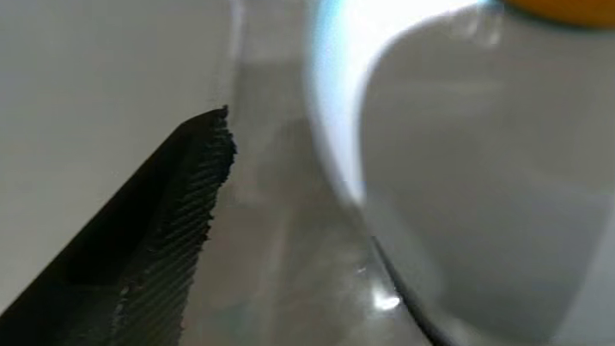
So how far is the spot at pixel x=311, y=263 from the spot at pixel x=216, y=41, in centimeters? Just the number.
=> 12.8
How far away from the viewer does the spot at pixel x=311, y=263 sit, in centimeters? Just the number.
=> 27.5
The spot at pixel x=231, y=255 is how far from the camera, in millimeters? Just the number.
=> 283
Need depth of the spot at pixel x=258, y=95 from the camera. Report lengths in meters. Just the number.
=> 0.292
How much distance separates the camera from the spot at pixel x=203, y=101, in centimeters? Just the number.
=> 29.5
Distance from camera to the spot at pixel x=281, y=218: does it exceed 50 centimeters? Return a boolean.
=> false
